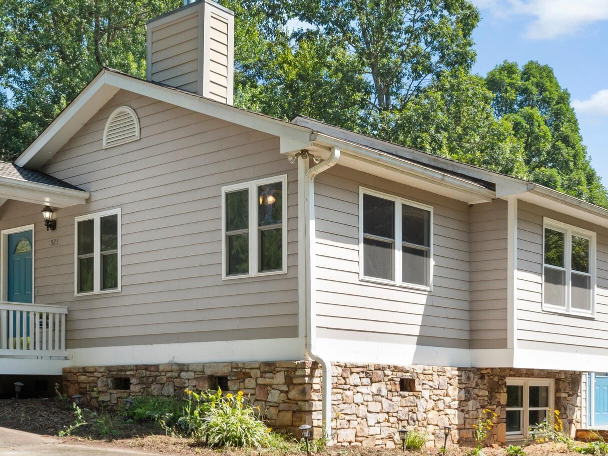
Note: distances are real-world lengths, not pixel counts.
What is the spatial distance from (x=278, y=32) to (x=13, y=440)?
25.3m

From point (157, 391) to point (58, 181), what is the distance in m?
4.21

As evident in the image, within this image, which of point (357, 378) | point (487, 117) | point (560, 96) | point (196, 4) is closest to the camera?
point (357, 378)

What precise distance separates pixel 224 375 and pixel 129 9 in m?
15.9

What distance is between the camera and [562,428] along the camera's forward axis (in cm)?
1627

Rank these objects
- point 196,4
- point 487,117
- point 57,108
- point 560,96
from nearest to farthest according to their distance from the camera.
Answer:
point 196,4
point 57,108
point 487,117
point 560,96

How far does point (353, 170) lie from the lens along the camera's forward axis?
12737mm

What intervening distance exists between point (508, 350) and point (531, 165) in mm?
31293

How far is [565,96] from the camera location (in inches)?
1962

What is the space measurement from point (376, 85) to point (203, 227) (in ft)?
67.0

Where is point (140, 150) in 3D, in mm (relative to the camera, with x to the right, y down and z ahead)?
(-2611, -1240, 14634)

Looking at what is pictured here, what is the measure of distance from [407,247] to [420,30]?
20.6m

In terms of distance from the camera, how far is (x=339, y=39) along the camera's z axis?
32844 mm

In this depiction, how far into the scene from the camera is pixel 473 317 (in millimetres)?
14634

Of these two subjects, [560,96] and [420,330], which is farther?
[560,96]

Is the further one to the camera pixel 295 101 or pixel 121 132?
pixel 295 101

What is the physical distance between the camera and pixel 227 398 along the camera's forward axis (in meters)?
12.2

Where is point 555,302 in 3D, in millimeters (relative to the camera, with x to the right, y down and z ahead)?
(4128, 1217, 15186)

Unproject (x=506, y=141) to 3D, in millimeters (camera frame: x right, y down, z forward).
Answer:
(6851, -2922, 31112)

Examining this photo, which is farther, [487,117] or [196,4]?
[487,117]

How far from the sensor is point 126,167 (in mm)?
14865

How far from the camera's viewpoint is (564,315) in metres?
15.3

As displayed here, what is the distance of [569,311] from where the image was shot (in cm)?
1542
